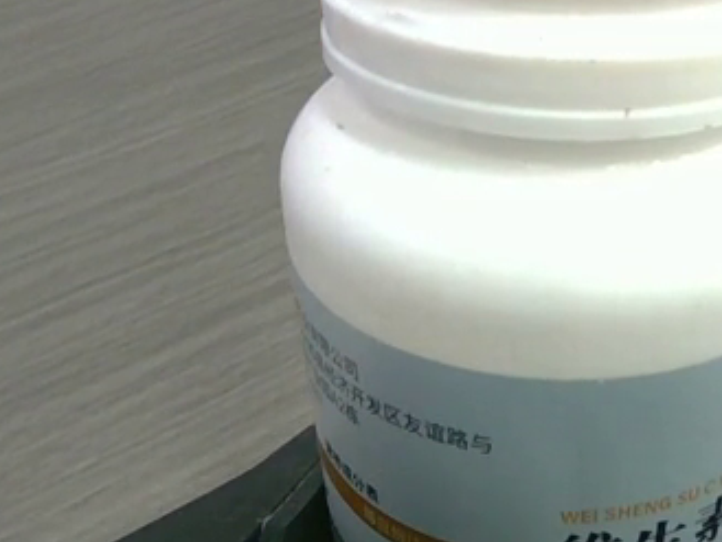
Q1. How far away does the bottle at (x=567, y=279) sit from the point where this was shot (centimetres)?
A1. 6.4 centimetres

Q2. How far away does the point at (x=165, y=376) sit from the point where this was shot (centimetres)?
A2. 37.1 centimetres

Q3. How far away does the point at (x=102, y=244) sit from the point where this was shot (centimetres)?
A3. 41.3 centimetres

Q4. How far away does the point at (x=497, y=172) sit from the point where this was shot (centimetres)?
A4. 6.7 centimetres

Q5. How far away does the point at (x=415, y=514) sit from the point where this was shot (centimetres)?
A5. 8.2 centimetres

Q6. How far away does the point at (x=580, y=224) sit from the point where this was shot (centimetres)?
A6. 6.4 centimetres

